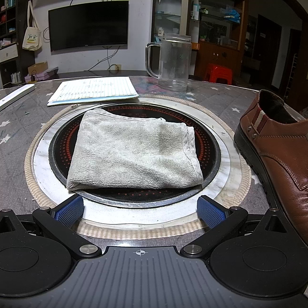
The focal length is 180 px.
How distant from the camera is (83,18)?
1.556 metres

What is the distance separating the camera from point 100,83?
0.396 m

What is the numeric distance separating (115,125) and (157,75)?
25.9 cm

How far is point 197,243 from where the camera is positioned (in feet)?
0.207

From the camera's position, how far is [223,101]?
1.257 feet

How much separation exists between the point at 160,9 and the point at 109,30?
684mm

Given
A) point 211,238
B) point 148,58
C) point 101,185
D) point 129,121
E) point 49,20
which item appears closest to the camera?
point 211,238

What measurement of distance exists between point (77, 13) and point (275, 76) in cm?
474.2

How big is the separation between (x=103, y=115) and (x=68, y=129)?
5.7 cm

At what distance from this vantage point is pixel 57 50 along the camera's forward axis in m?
1.764

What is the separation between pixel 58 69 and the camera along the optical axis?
1948 millimetres

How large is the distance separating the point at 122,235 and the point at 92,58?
93.23 inches

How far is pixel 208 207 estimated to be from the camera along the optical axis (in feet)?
0.383

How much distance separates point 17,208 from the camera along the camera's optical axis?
0.123 metres

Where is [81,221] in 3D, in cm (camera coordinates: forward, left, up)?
(12.9, 5.9, -5.5)

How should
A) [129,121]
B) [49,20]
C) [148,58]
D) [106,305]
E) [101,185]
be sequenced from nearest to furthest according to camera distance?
[106,305]
[101,185]
[129,121]
[148,58]
[49,20]

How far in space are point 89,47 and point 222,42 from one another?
1.854 m

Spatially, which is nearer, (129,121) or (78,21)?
(129,121)

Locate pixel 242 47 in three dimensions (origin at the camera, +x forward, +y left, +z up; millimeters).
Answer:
(2032, -1338, 1560)

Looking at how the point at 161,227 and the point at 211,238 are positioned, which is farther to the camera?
the point at 161,227

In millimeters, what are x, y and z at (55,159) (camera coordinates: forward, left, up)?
(183, 114, -6)

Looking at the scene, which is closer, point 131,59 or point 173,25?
point 173,25

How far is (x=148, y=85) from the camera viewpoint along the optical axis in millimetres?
419
